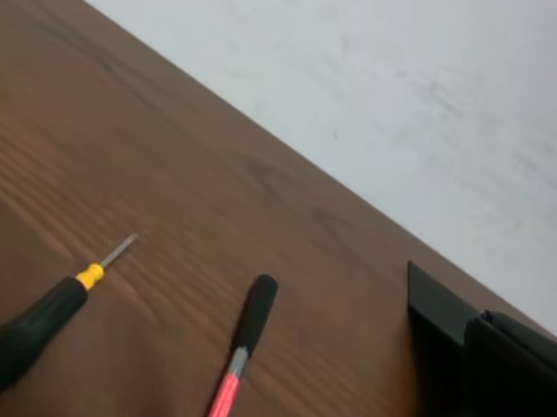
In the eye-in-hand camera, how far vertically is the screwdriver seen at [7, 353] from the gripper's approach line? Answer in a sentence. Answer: Jog 11.7 centimeters down.
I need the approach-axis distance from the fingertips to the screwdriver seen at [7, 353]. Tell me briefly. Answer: Around 10.5 centimeters forward.
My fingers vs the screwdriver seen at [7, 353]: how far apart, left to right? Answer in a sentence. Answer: My estimate is 8.8 centimeters left.
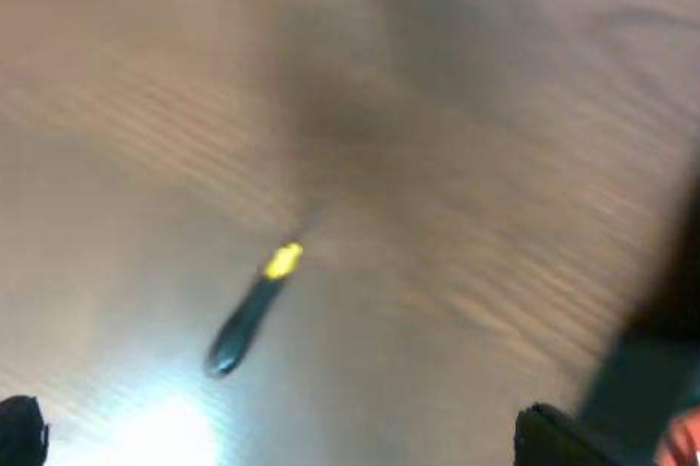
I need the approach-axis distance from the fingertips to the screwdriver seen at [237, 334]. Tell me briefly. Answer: Around 19.7 centimeters forward.
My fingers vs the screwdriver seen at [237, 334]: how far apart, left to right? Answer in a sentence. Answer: My estimate is 3.0 centimeters left.
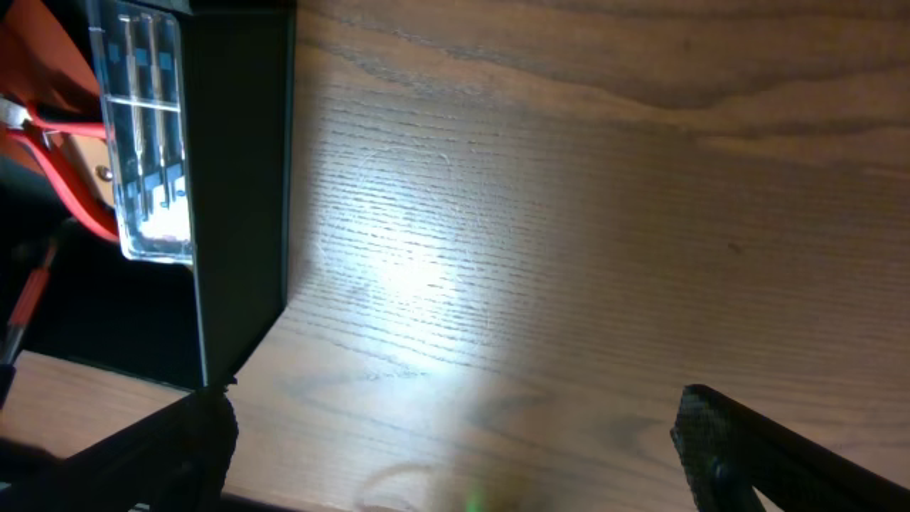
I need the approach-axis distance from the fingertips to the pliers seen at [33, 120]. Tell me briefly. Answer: Around 15.7 centimeters forward.
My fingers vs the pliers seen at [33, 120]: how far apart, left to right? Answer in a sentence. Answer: My estimate is 20.5 centimeters left.
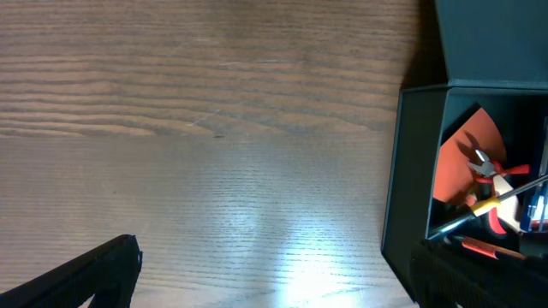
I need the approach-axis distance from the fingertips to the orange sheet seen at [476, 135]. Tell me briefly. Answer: Around 18.1 centimeters forward.
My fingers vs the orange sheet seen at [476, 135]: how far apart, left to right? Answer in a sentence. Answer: My estimate is 19.7 centimeters right.
